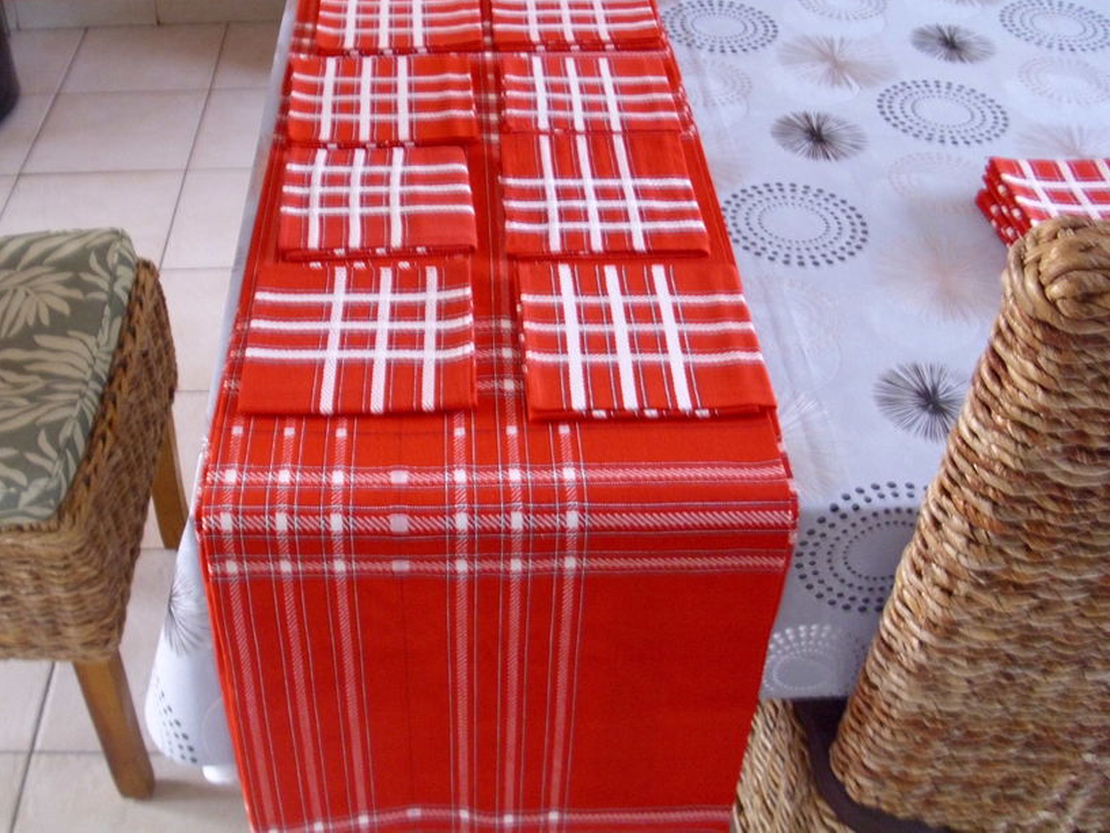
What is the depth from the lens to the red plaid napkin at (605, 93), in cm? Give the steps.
Edges: (500, 94), (682, 94)
Real span across the view ≈ 18.9 cm
Span in pixels = 682 − 500 = 182 px
Focal length ≈ 1370 px
Depth = focal length × real span ÷ span in pixels = 1370 × 18.9 ÷ 182 = 142.3 cm
